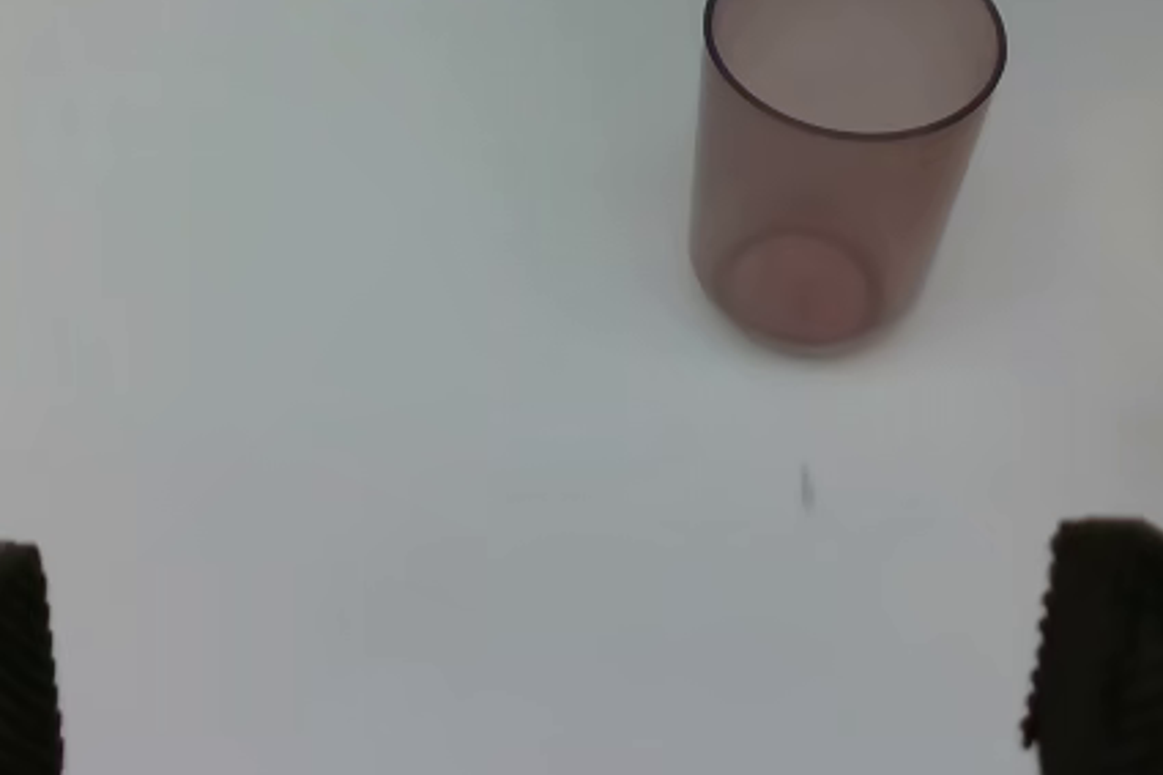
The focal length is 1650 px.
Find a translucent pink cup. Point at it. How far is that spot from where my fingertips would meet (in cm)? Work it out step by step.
Where the fingertips would meet: at (547, 582), depth: about 12.4 cm
Translucent pink cup: at (844, 141), depth: about 36.3 cm
Forward = object depth - fingertip depth = 36.3 - 12.4 = 23.9 cm
Right of the fingertips: about 7.1 cm
Down from the fingertips: about -3.8 cm
Total distance = sqrt(forward^2 + right^2 + down^2) = sqrt(23.9^2 + 7.1^2 + (-3.8)^2) = 25.2 cm
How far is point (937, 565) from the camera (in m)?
0.399
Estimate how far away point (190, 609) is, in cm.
39.3
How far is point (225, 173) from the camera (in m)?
0.479
